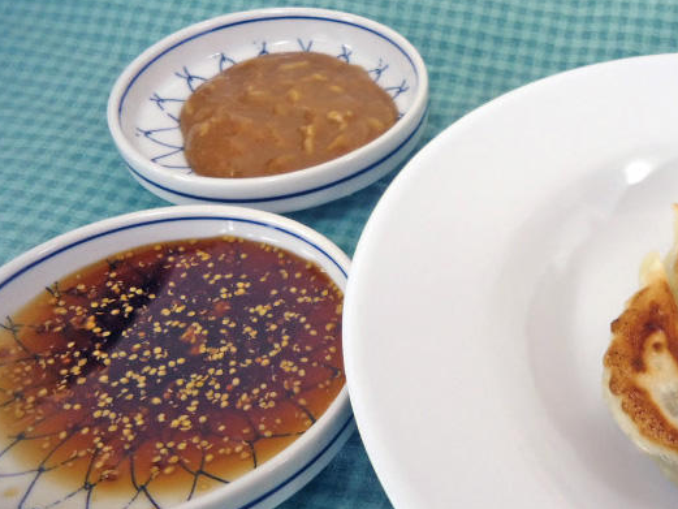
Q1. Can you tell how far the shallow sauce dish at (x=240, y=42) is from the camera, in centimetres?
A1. Close to 33.7 cm.

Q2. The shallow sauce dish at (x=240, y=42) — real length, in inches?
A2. Around 4.2 in long.

